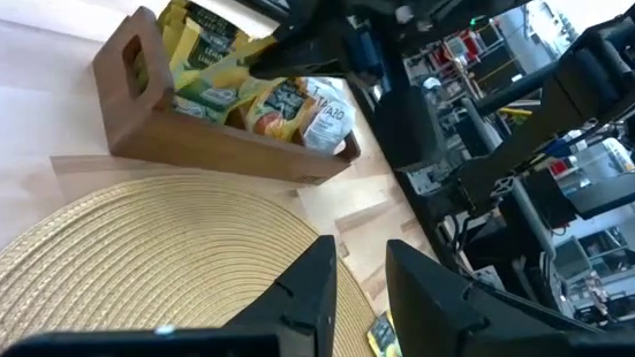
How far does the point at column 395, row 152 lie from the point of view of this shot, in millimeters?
approximately 193 millimeters
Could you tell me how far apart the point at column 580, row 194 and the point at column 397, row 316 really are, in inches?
approximately 43.2 inches
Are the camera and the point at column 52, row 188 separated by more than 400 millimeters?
no
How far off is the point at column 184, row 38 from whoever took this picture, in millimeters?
approximately 241 millimeters
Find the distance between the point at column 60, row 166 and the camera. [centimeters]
approximately 21.8 centimeters
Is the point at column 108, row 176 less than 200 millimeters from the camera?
no
